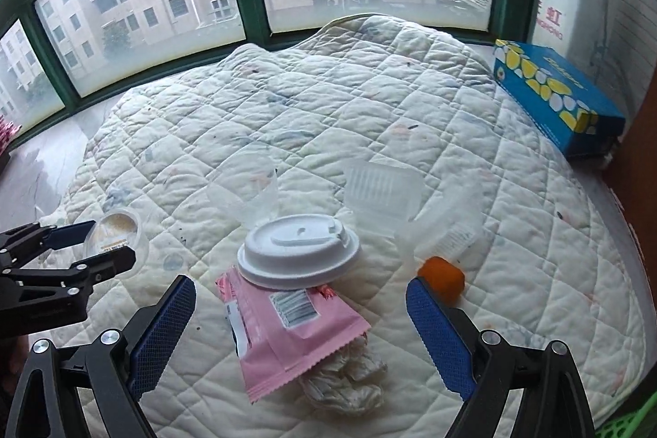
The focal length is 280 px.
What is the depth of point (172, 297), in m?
0.09
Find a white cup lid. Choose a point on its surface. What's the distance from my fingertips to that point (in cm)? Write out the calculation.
Where the fingertips would meet: pixel (302, 279), depth ~ 12.9 cm
White cup lid: pixel (298, 253), depth ~ 17.2 cm
Forward = object depth - fingertip depth = 17.2 - 12.9 = 4.3 cm
Right of the fingertips ~ -0.2 cm
Down from the fingertips ~ -0.5 cm
Distance = sqrt(forward**2 + right**2 + down**2) = sqrt(4.3**2 + (-0.2)**2 + (-0.5)**2) = 4.3 cm
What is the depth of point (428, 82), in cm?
37.7
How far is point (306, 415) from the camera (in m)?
0.16
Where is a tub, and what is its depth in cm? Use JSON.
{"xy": [117, 231], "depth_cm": 20.2}
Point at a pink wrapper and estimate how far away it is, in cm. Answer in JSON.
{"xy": [298, 330], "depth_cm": 14.3}
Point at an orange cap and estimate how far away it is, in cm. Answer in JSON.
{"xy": [441, 279], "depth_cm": 18.2}
